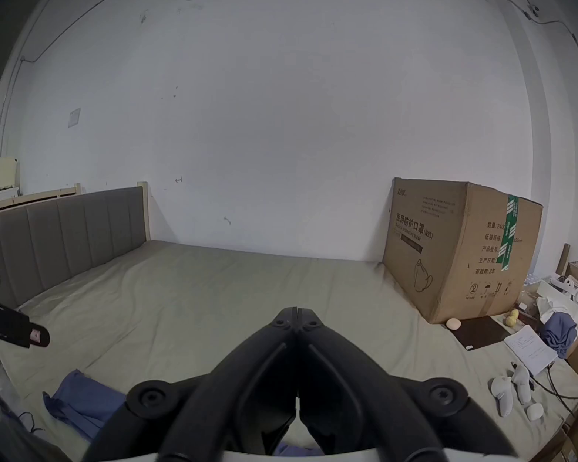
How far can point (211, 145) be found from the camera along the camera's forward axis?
109.2cm

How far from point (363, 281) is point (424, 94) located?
1.14 metres

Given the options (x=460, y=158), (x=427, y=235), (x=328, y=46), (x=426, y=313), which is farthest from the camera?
(x=460, y=158)

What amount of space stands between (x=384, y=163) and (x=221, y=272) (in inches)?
39.72

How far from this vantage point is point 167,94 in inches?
40.14

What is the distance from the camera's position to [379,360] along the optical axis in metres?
0.46

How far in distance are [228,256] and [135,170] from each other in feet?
2.97

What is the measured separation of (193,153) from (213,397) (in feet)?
4.25

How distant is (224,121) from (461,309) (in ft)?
4.71

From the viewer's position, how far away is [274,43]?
908 mm

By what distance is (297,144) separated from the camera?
1061mm

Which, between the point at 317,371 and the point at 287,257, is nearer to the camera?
the point at 317,371

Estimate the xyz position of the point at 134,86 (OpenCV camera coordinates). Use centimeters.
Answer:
(-112.8, -101.9, 100.2)

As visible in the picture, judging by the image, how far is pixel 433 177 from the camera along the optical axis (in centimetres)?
102.7

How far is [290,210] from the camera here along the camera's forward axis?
45.29 inches

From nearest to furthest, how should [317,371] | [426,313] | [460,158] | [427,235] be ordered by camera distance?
[317,371]
[426,313]
[427,235]
[460,158]

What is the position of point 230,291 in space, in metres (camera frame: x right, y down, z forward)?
(-0.223, 0.231, 0.763)

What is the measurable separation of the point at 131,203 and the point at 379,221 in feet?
4.82

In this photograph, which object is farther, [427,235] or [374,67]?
[374,67]

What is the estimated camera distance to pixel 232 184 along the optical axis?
3.740 ft

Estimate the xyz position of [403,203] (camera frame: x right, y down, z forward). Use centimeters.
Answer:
(57.3, -13.4, 94.8)

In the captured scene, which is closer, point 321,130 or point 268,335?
point 268,335

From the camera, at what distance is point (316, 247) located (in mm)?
1190
